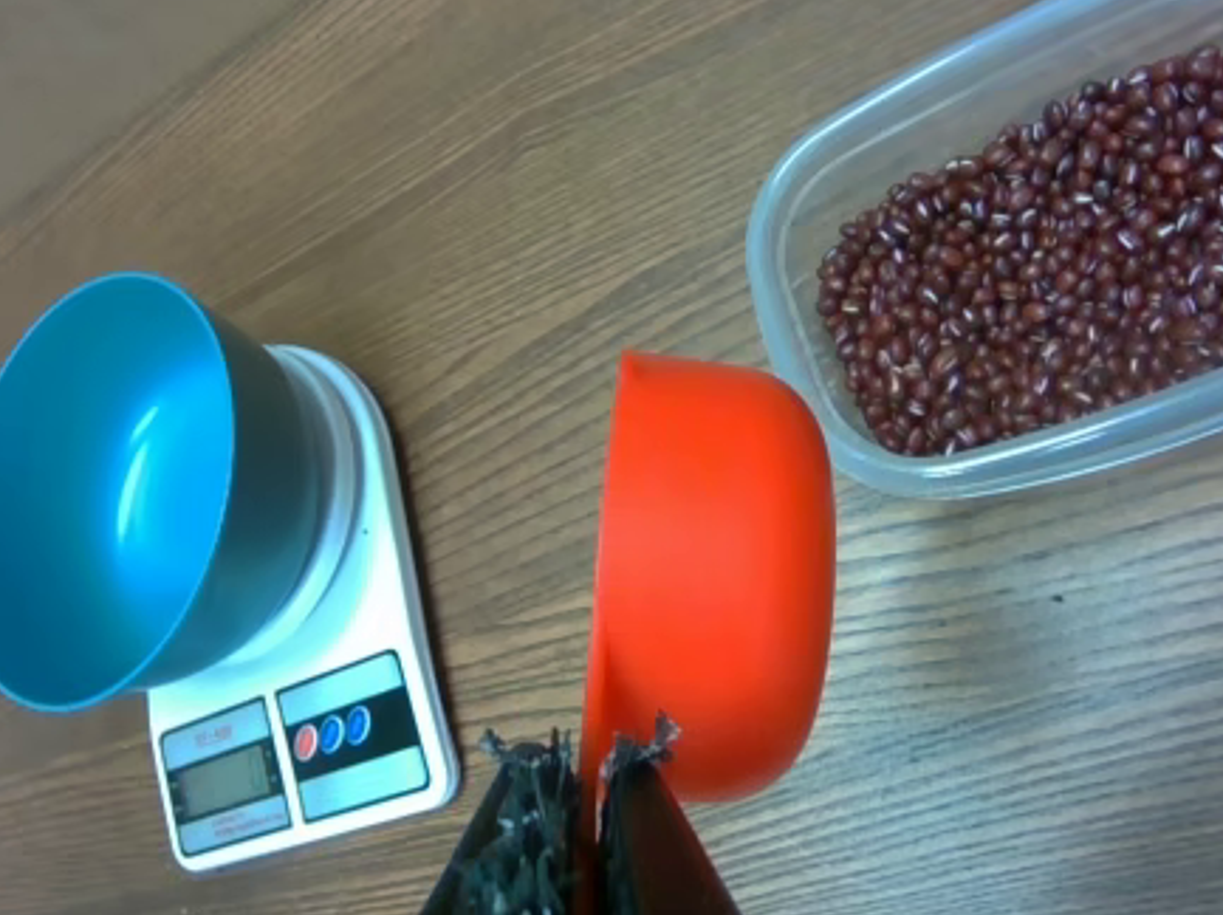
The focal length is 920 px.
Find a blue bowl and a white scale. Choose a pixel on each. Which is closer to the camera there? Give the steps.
Blue bowl: pixel (136, 518), depth ≈ 41.7 cm
White scale: pixel (300, 735), depth ≈ 37.8 cm
Compare the depths: 37.8 < 41.7
Closer: white scale
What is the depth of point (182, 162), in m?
0.527
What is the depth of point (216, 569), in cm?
30.5
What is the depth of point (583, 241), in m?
0.386
